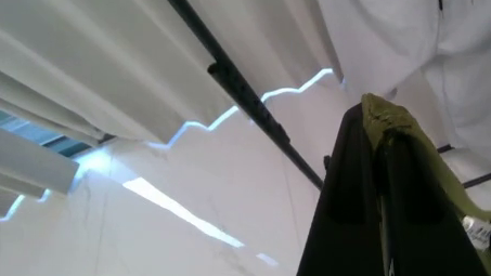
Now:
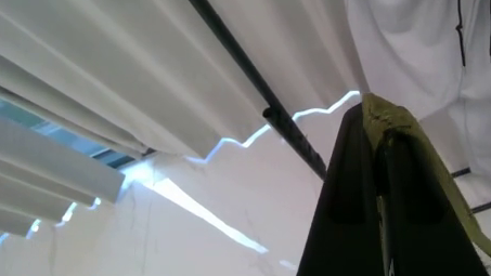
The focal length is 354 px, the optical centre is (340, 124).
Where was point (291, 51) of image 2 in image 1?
[257, 23]
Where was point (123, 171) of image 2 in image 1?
[77, 160]
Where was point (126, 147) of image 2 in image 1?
[78, 133]
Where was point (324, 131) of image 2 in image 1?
[296, 113]
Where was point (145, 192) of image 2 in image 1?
[102, 181]
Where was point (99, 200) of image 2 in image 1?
[49, 192]
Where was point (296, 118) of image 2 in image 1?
[265, 99]
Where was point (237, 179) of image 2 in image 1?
[203, 164]
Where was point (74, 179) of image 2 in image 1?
[17, 168]
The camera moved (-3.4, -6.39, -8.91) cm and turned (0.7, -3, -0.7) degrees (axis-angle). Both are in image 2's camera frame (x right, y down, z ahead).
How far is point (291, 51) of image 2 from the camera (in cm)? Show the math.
Match in image 1: (257, 23)
Lens distortion: small
With the camera's turn undone = (257, 23) rotated by (-0.7, 3, 0.7) degrees = (278, 28)
Shift in y = 28 - 51 = -23 px
Pixels from centre = 28 - 124 = -96 px
Depth = (focal length * move down - pixels from centre * move ahead) / shift = (354 * (-6.39) - (-96) * (-8.91)) / (-23) = (-2262.06 - 855.36) / (-23) = -3117.42 / (-23) = 135.5 cm
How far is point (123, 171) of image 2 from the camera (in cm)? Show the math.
Match in image 1: (77, 160)
Lens distortion: small
With the camera's turn undone = (77, 160) rotated by (-0.7, 3, 0.7) degrees = (104, 160)
Shift in x = 104 - 123 = -19 px
Pixels from centre = 104 - 340 = -236 px
Depth = (focal length * move right - pixels from centre * move ahead) / shift = (354 * (-3.4) - (-236) * (-8.91)) / (-19) = (-1203.6 - 2102.76) / (-19) = -3306.36 / (-19) = 174.0 cm
